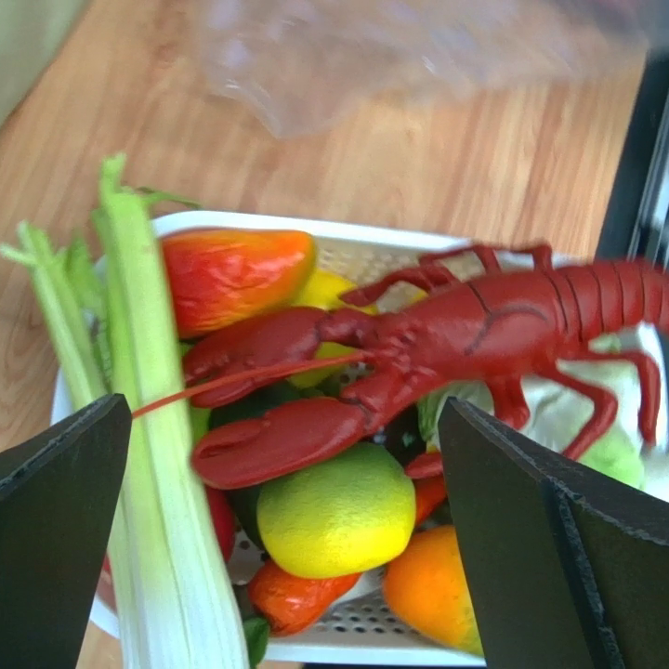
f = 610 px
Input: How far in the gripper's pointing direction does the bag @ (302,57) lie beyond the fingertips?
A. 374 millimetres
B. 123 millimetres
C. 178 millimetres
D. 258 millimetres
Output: A
